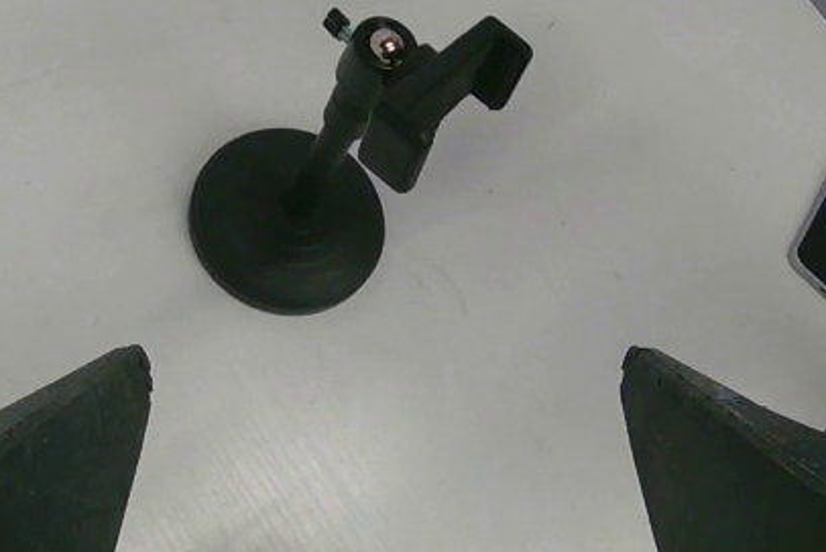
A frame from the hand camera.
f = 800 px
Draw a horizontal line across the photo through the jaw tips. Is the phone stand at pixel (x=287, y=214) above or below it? above
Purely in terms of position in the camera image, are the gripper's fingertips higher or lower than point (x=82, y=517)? higher
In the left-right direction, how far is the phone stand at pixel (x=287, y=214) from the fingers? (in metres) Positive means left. 0.06
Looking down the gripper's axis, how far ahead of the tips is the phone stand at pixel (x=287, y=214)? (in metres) 0.22
